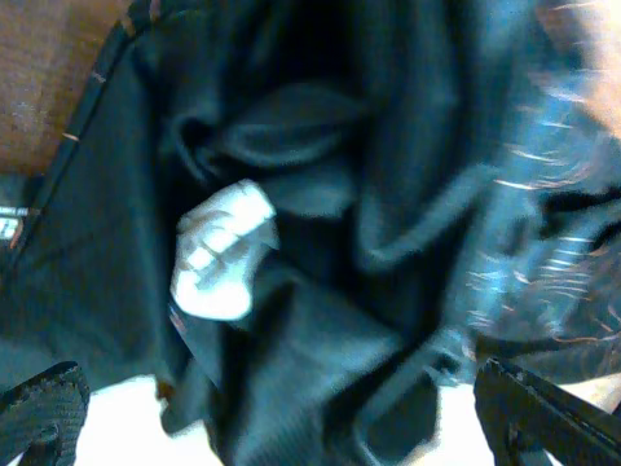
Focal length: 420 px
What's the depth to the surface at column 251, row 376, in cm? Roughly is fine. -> 11 cm
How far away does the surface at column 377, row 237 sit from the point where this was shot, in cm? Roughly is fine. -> 12 cm
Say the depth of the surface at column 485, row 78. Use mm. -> 117 mm
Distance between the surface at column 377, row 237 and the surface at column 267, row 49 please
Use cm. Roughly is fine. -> 6 cm
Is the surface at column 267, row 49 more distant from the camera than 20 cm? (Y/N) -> N
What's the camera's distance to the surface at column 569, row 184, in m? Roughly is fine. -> 0.25 m
